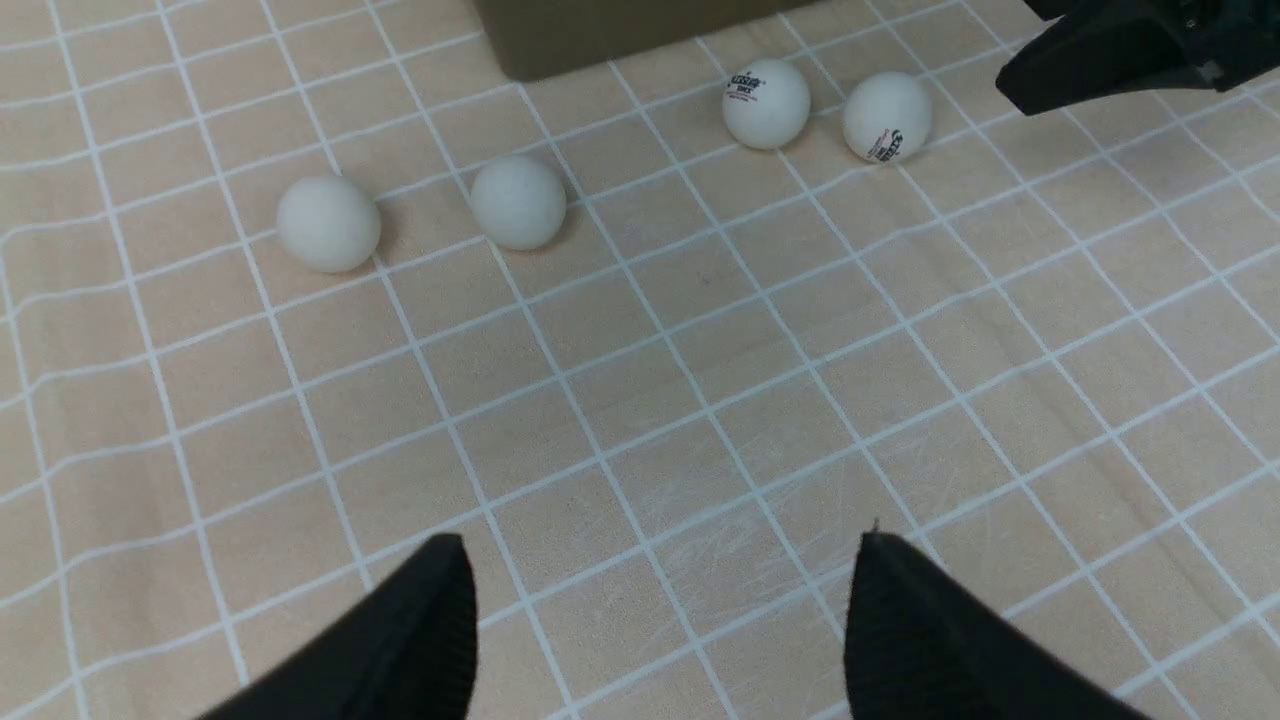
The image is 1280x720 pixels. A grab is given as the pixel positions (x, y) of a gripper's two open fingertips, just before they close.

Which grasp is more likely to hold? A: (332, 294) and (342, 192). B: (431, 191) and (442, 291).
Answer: A

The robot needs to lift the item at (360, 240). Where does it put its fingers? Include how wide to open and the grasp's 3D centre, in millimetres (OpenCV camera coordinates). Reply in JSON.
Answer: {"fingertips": [[313, 317], [347, 172]], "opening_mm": 74, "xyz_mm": [-130, -55, 377]}

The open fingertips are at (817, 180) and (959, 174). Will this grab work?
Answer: No

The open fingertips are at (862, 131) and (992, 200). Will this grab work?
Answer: No

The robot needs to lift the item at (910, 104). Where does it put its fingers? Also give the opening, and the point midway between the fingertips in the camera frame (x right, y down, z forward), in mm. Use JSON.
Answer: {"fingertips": [[813, 94], [946, 183]], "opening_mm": 76, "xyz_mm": [108, -109, 420]}

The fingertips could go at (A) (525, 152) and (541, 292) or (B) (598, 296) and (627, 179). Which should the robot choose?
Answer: A

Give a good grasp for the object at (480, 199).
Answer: [[464, 197], [583, 238]]

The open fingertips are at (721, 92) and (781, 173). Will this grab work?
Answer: Yes

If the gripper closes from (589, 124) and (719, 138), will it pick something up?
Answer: No

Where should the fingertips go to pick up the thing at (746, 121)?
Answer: [[696, 115], [823, 141]]

